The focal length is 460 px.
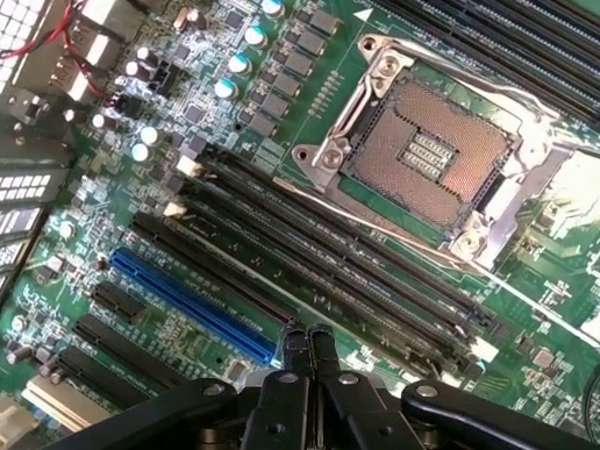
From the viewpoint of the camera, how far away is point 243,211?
211 millimetres

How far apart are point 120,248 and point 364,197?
119mm

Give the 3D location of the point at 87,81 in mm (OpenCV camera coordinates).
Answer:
(-88, -59, 182)

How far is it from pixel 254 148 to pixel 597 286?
0.160 m

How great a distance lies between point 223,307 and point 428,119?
0.418 feet

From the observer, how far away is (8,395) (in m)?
0.237

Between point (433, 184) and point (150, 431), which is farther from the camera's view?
point (433, 184)

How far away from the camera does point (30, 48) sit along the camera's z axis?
17.6 centimetres

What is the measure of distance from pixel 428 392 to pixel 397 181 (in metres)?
0.112

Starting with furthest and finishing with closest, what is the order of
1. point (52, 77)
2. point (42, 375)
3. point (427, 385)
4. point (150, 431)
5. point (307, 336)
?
point (42, 375) > point (52, 77) > point (307, 336) > point (427, 385) > point (150, 431)

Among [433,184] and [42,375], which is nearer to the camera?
[433,184]

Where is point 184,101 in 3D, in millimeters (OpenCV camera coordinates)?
(-54, -58, 210)

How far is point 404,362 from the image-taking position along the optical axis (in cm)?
19.6

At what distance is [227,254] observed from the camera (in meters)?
0.187

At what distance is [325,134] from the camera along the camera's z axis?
206 millimetres

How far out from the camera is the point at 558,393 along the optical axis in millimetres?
209

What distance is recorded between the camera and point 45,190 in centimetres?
21.0

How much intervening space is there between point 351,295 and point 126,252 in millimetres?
109

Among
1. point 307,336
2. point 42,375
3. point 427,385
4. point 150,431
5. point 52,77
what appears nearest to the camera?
point 150,431

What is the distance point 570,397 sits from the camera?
0.209 metres

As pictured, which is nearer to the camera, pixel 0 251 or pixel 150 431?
pixel 150 431

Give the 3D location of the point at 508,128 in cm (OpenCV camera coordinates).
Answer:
(8.9, -4.1, 19.9)

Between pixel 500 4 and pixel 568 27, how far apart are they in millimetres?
28
